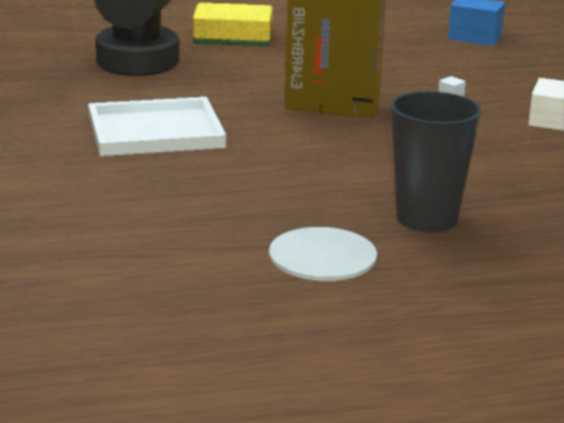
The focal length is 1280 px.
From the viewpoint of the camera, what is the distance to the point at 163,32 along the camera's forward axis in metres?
1.498

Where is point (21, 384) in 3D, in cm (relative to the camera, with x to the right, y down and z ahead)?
(-18.0, 11.9, 88.9)

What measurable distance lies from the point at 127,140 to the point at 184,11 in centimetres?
48.8

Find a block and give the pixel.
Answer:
(475, 20)

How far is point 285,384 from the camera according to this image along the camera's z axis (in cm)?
89.8

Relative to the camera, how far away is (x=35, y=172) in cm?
121.1

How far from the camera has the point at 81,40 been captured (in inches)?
61.98

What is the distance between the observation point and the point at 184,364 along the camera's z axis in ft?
3.009

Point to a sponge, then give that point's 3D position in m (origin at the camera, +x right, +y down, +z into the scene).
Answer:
(232, 24), at (-0.061, -0.229, 1.561)

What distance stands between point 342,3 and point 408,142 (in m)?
0.284

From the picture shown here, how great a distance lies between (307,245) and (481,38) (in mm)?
617

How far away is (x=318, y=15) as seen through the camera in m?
1.326

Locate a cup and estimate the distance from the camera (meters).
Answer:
[432,156], 1.079 meters

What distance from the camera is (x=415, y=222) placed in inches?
44.01

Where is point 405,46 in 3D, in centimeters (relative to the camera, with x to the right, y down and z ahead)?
(15.4, -20.4, 158.5)

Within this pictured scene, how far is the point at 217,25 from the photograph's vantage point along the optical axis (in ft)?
5.127
